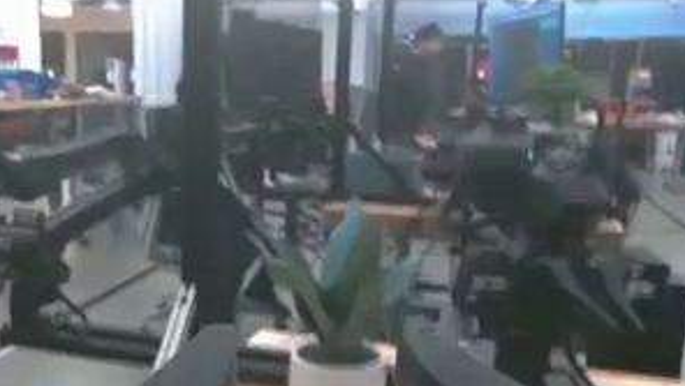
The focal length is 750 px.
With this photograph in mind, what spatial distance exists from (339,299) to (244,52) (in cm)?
323.2

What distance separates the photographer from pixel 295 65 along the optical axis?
381.7 centimetres

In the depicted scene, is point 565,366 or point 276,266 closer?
point 276,266

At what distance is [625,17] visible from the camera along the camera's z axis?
17.902 ft

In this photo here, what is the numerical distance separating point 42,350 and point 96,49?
487.5cm

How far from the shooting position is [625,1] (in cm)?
543.6

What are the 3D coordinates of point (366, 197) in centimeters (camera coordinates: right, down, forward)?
(6.8, 1.8, 239.2)

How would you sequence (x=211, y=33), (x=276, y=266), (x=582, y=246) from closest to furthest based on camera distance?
(x=582, y=246), (x=276, y=266), (x=211, y=33)

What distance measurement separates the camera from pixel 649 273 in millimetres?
660

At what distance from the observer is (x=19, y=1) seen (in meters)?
5.33

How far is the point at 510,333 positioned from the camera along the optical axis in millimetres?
798

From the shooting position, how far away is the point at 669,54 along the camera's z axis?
550.7 cm

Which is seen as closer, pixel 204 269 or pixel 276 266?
pixel 276 266

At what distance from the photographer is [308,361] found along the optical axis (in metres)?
0.76

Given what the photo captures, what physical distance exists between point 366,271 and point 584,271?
0.19 m

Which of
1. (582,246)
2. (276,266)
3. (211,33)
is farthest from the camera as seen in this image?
(211,33)

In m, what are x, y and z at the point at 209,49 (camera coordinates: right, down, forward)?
(-0.149, -0.158, 0.827)

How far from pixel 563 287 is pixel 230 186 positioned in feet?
1.33

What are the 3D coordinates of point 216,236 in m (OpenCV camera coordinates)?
(-0.148, 0.051, 0.856)

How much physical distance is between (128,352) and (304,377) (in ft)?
0.94

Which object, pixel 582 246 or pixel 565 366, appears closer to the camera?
pixel 582 246

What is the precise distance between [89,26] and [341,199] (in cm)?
375.5

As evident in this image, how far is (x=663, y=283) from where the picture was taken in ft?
2.19
